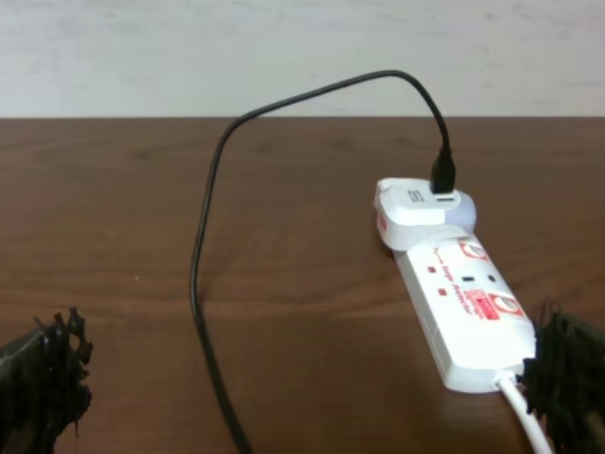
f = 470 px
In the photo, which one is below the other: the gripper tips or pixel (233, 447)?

Pixel (233, 447).

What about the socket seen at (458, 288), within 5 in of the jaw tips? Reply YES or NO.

NO.

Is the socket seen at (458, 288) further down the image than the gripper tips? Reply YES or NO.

NO.

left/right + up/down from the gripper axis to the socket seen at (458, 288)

4.2 in to the right; 4.6 in down.

